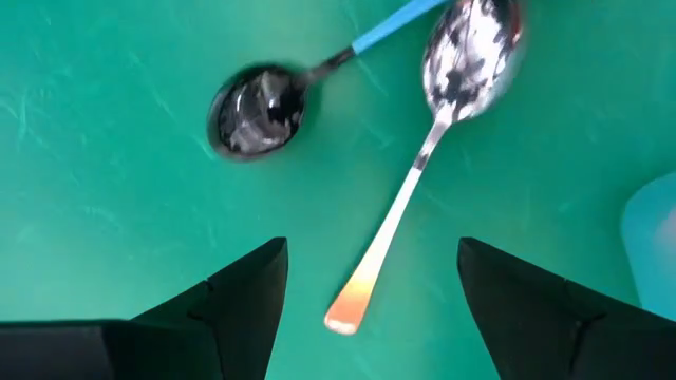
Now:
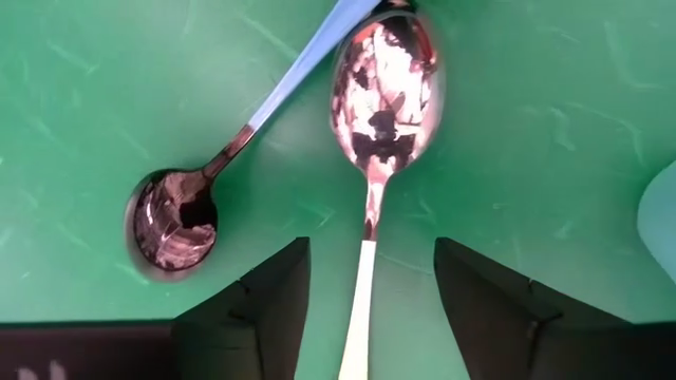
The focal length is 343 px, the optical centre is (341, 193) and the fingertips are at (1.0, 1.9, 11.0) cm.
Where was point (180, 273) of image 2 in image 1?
[242, 157]
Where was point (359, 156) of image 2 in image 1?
[434, 99]
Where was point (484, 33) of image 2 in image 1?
[565, 31]
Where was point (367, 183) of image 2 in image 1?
[433, 120]
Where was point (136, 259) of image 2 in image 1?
[212, 135]
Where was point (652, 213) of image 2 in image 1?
[636, 210]
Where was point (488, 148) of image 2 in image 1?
[534, 124]
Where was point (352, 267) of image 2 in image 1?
[393, 188]
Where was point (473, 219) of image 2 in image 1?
[501, 177]
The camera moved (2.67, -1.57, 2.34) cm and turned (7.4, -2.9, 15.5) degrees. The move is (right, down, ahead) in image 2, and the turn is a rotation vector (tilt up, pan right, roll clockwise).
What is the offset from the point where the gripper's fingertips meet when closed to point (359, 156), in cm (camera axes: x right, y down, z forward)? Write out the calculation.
Same point in image 1: (434, 99)
Lens distortion: small
Without the rotation = (434, 99) rotated by (-7.4, 2.9, -15.5) degrees = (427, 121)
Shift in x = 427 − 359 = 68 px
Pixels from centre = 427 − 341 = 86 px
Depth = (focal length × move right − pixels from centre × move ahead) / shift = (343 × 2.67 − 86 × 2.34) / 68 = (915.81 − 201.24) / 68 = 714.57 / 68 = 10.5 cm
Right of the camera = (x − centre x) × depth / focal length = (359 − 341) × 10.5 / 343 = 0.6 cm
Down from the camera = (y − centre y) × depth / focal length = (156 − 193) × 10.5 / 343 = -1.1 cm
Offset = (right, down, depth) − fingertips = (0.6, -1.1, 10.5) − (1.0, 1.9, 11.0) = (-0.4, -3.0, -0.5) cm
Is that point where the fingertips would close? no
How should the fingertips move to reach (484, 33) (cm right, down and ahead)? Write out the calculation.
Same point in image 1: (565, 31)
Lens distortion: small
Without the rotation = (565, 31) rotated by (-7.4, 2.9, -15.5) degrees = (531, 25)
Shift in x = 531 − 484 = 47 px
Pixels from centre = 531 − 341 = 190 px
Depth = (focal length × move right − pixels from centre × move ahead) / shift = (343 × 2.67 − 190 × 2.34) / 47 = (915.81 − 444.6) / 47 = 471.21 / 47 = 10.0 cm
Right of the camera = (x − centre x) × depth / focal length = (484 − 341) × 10.0 / 343 = 4.2 cm
Down from the camera = (y − centre y) × depth / focal length = (33 − 193) × 10.0 / 343 = -4.7 cm
Offset = (right, down, depth) − fingertips = (4.2, -4.7, 10.0) − (1.0, 1.9, 11.0) = (3.2, -6.6, -1.0) cm
Is that point where the fingertips would close? no
